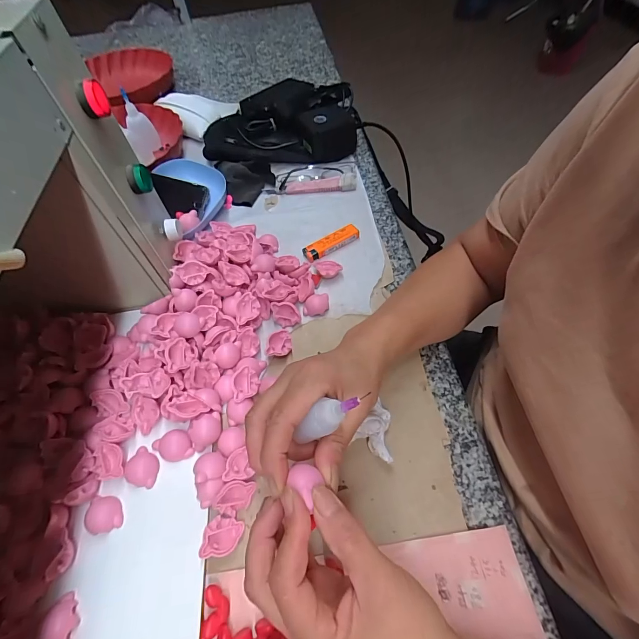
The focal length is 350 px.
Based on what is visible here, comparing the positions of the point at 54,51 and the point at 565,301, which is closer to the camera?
the point at 565,301

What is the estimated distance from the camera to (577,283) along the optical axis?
0.771ft

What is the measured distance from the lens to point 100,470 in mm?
321

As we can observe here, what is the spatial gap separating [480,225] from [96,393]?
1.396 feet

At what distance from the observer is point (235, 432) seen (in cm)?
34.8

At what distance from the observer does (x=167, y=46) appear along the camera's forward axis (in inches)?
40.23

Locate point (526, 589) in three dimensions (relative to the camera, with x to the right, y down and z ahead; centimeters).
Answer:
(15.9, 20.7, 27.0)

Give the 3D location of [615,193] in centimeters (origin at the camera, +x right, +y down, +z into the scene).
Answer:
(17.9, -7.6, 20.8)

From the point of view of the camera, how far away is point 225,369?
1.257 feet

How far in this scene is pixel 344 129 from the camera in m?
0.56

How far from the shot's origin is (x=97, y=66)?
83.4cm

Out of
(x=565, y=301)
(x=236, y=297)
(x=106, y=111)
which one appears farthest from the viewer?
(x=236, y=297)

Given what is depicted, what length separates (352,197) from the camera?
0.54 metres

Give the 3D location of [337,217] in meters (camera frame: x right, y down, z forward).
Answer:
(0.027, -0.152, 0.516)

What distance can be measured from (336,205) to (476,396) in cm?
33.1

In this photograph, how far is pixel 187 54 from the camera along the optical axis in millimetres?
961

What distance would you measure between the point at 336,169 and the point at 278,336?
31.6 cm

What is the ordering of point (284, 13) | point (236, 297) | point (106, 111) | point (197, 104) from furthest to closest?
1. point (284, 13)
2. point (197, 104)
3. point (236, 297)
4. point (106, 111)

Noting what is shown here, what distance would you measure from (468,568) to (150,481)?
278mm

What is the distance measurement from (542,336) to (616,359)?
0.05 meters

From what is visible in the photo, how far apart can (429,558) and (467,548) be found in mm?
31

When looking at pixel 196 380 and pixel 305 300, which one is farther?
pixel 305 300
